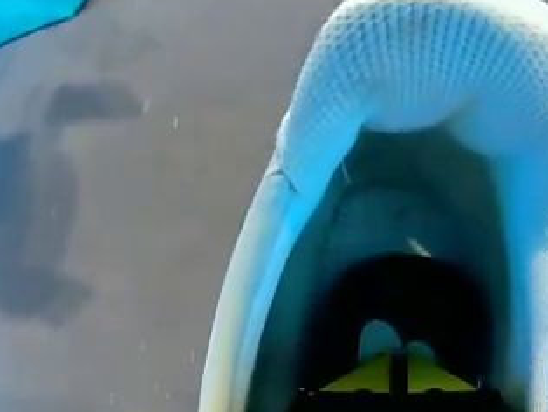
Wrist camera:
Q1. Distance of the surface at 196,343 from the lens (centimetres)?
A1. roughly 14.4 cm

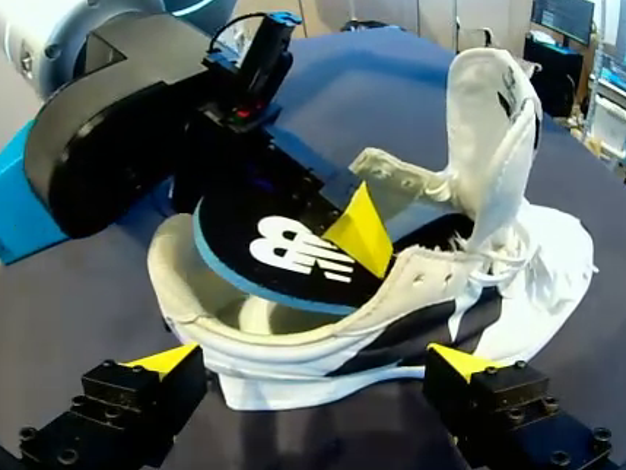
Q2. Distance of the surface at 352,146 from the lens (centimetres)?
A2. roughly 35.2 cm

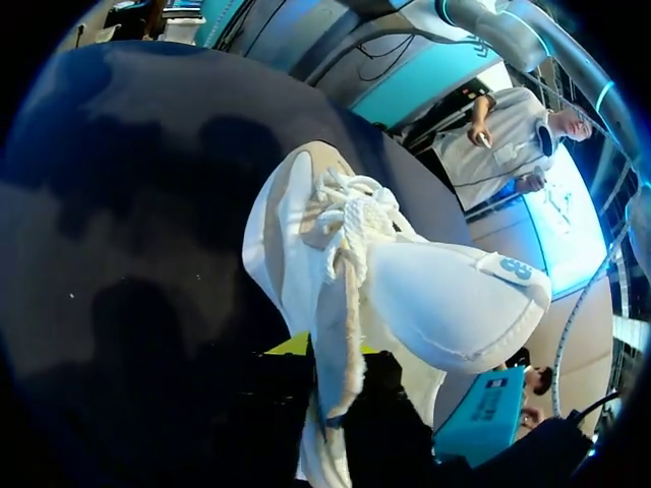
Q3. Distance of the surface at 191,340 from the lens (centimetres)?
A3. roughly 11.3 cm

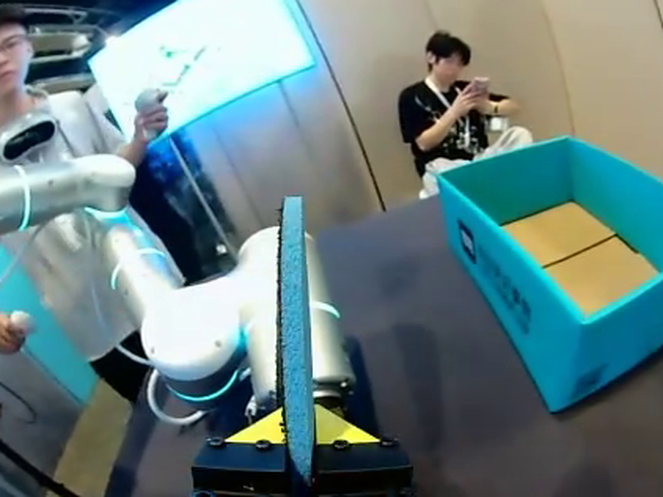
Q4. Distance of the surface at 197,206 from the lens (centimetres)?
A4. roughly 198.8 cm

